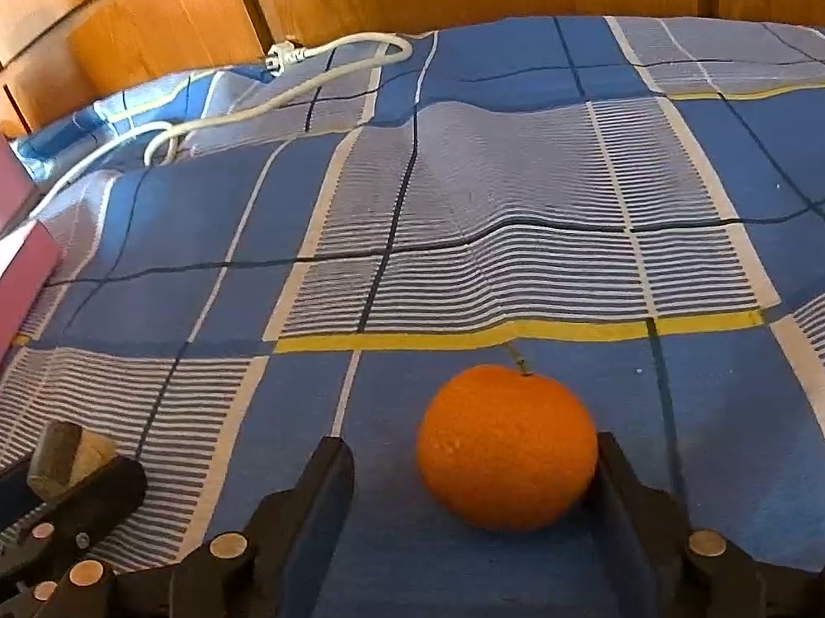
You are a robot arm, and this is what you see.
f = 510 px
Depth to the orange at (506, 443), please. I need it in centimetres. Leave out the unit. 10
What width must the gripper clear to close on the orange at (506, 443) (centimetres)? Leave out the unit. 4
